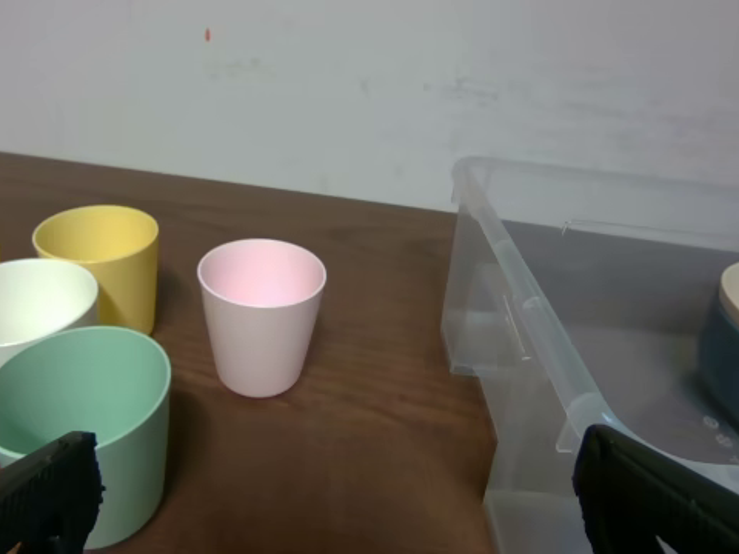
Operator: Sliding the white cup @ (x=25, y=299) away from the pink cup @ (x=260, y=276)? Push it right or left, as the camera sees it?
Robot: left
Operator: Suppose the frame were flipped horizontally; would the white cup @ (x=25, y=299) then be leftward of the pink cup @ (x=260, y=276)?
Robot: no
